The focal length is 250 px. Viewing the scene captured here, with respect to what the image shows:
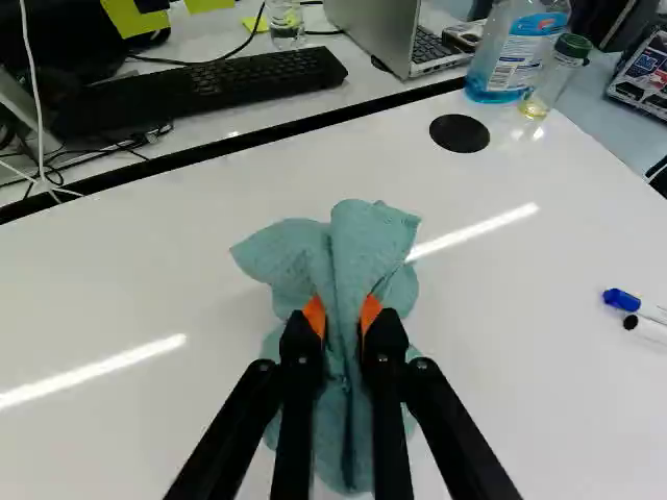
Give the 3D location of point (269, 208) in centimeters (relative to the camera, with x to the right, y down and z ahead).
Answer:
(-9.2, -6.3, 31.0)

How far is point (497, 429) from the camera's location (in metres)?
0.20

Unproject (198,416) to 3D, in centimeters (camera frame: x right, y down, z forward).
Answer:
(-12.1, 13.2, 20.6)

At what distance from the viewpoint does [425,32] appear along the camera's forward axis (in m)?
0.48

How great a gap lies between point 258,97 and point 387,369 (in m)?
0.45

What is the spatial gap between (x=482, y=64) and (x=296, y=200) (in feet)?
1.17

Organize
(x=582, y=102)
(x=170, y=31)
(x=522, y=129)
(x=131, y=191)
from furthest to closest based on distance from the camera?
(x=582, y=102)
(x=170, y=31)
(x=522, y=129)
(x=131, y=191)

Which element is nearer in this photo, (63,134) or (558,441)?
(558,441)

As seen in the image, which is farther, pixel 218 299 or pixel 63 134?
pixel 63 134

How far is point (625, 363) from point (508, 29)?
42.4cm

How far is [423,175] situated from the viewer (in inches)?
13.26

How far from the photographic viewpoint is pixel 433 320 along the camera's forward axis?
245 millimetres

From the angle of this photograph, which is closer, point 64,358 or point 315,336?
point 315,336

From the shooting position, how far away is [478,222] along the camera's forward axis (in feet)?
0.99

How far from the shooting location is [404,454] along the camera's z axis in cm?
8.6

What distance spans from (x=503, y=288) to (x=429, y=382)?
199mm

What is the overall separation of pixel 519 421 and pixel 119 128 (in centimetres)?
59.5

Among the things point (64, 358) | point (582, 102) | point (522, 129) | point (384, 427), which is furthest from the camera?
point (582, 102)

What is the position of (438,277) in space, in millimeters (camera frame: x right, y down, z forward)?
(102, 19, 267)

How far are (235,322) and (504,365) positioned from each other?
258 mm

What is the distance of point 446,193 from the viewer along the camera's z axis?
32.2 cm

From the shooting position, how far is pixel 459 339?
9.30 inches

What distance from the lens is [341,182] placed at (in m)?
0.33
